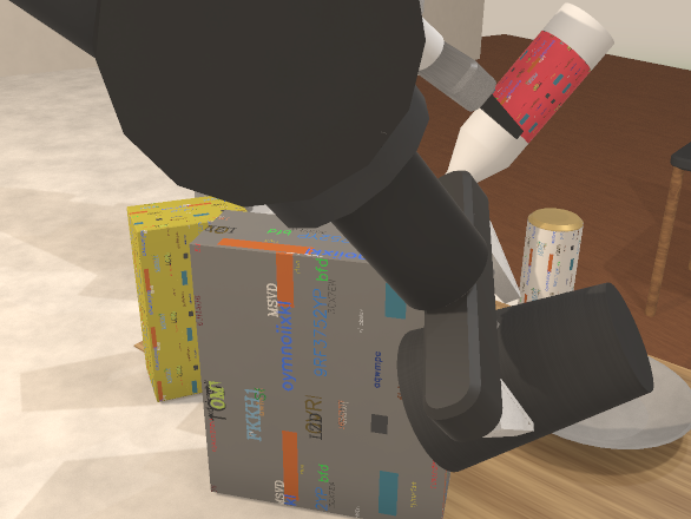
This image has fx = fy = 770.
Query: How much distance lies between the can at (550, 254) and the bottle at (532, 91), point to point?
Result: 0.243 meters.
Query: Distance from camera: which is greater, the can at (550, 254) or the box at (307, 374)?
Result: The can.
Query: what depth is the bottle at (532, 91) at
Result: 0.891 meters.
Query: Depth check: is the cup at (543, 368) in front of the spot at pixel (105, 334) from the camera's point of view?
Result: Yes.
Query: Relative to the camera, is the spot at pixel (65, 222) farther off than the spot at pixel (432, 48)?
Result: Yes.
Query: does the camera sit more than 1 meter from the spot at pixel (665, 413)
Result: No.
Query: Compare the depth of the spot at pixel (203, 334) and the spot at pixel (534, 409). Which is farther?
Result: The spot at pixel (203, 334).
